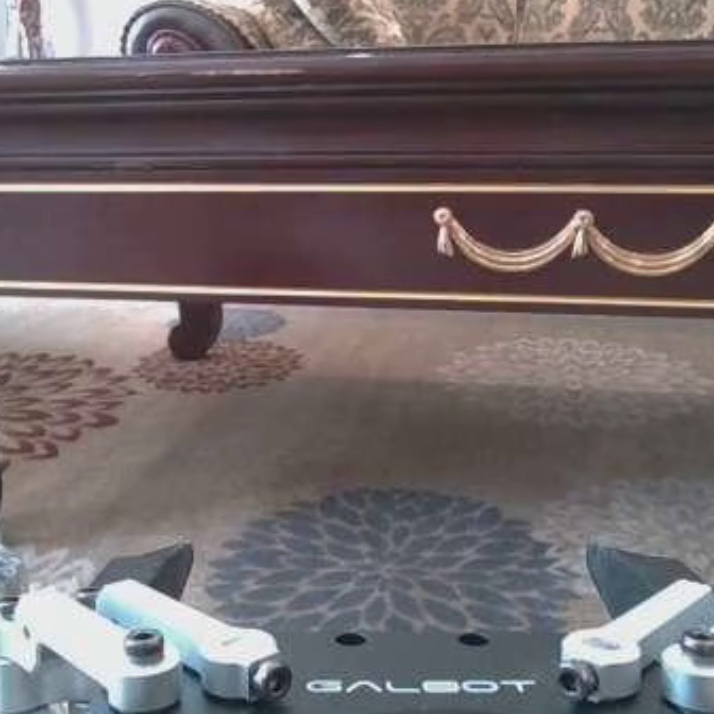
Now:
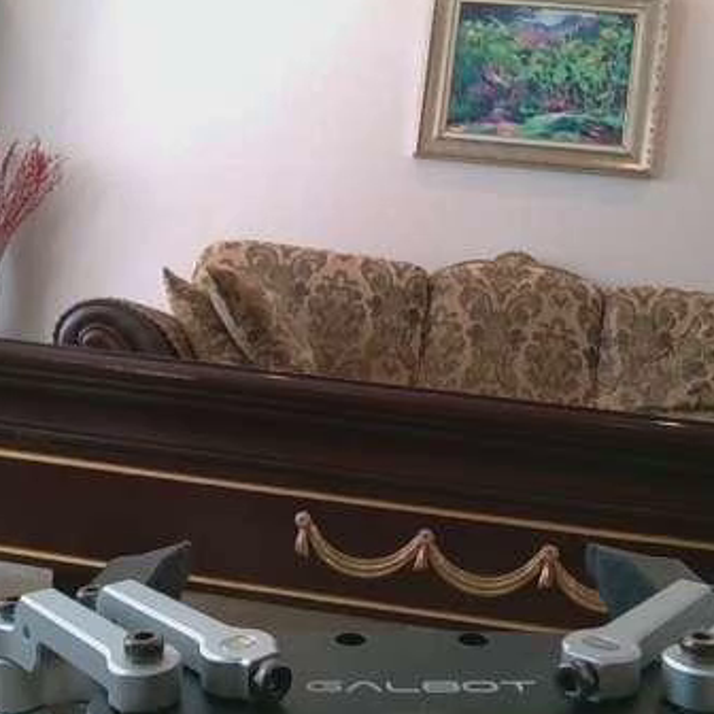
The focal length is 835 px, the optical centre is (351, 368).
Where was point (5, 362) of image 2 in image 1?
[85, 85]
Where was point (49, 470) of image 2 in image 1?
[160, 200]
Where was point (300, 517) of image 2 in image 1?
[439, 214]
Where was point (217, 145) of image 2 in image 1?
out of view
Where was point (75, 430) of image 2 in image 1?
[177, 151]
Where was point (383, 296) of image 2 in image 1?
out of view
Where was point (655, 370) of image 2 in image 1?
out of view
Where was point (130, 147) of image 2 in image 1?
out of view
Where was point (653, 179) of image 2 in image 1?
out of view
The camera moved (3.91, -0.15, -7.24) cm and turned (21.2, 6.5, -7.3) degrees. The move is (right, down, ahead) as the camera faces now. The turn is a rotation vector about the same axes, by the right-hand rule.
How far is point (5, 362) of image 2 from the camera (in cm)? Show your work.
In image 1: (85, 85)
Lens distortion: small
Corrected for the turn = (85, 85) rotated by (-21.2, -6.5, 7.3) degrees = (14, 363)
Shift in x = 14 - 5 = 9 px, too small to triangulate
Estimated depth: about 76.6 cm
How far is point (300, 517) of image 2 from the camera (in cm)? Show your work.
In image 1: (439, 214)
Lens distortion: small
Corrected for the turn = (439, 214) rotated by (-21.2, -6.5, 7.3) degrees = (342, 532)
Shift in x = 342 - 300 = 42 px
Pixels from centre = 342 - 351 = -9 px
Depth = (focal length * move right - pixels from centre * move ahead) / shift = (835 * 3.91 - (-9) * (-7.24)) / 42 = (3264.85 - 65.16) / 42 = 3199.69 / 42 = 76.2 cm
